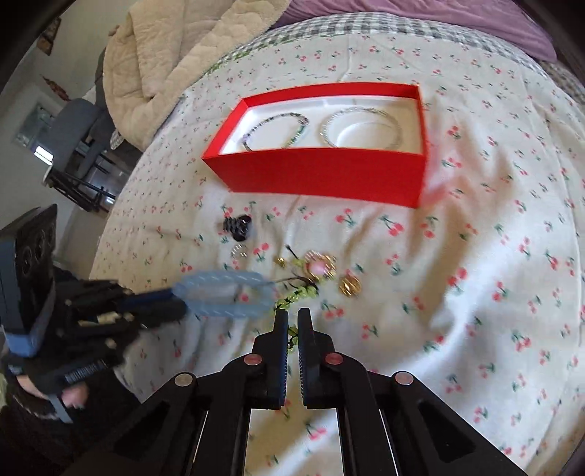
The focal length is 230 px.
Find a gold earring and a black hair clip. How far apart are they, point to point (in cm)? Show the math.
Gold earring: at (350, 286), depth ≈ 15.2 cm
Black hair clip: at (238, 225), depth ≈ 19.5 cm
Gap across the image ≈ 10.0 cm
Depth gap = 19.5 − 15.2 = 4.3 cm
Straight-line distance = √(gap across the image² + depth gap²) = √(10.0² + 4.3²) = 10.9 cm
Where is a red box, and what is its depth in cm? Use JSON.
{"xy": [322, 176], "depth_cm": 15.3}
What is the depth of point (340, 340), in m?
0.14
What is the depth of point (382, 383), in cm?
6.8
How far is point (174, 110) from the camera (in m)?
0.44
